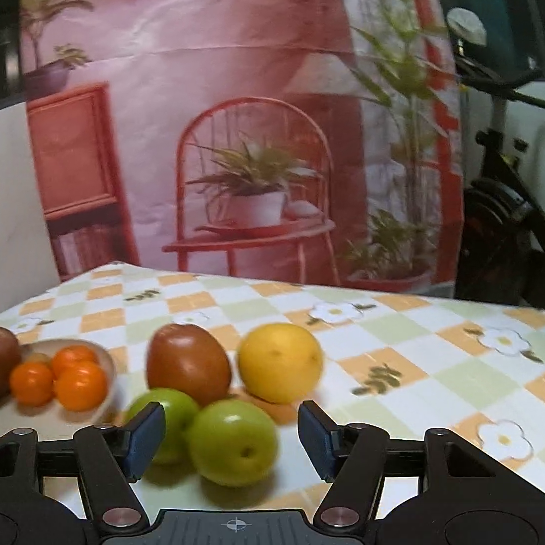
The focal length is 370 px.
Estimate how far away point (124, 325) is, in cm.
40.8
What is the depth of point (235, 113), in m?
0.793
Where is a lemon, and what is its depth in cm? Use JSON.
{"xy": [280, 359], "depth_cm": 22.6}
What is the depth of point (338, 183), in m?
0.923
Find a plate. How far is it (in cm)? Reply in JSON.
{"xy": [54, 424], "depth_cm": 24.6}
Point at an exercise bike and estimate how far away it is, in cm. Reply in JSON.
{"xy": [501, 269], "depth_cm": 99.1}
